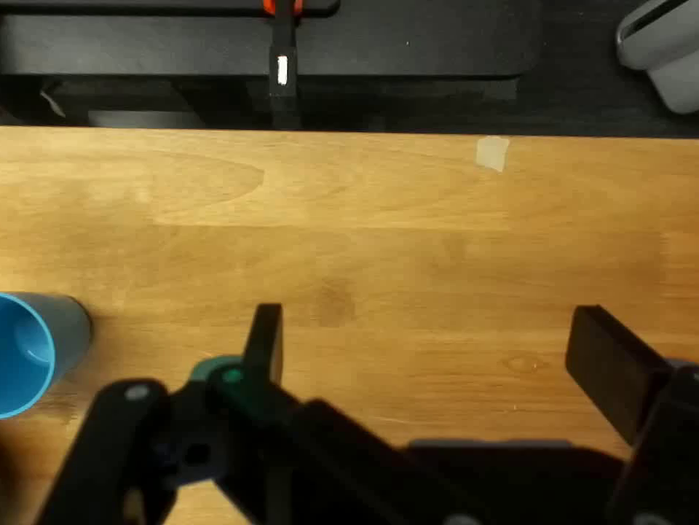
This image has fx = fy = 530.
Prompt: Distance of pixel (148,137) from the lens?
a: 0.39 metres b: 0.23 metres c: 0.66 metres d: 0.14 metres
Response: a

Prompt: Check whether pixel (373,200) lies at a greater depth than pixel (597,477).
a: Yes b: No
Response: a

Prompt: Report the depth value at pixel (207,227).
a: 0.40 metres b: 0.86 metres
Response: a

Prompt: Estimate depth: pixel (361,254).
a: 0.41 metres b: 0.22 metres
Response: a

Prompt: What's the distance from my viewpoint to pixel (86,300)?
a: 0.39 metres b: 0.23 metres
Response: a

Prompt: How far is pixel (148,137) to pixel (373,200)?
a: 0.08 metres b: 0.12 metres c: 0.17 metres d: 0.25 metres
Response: c

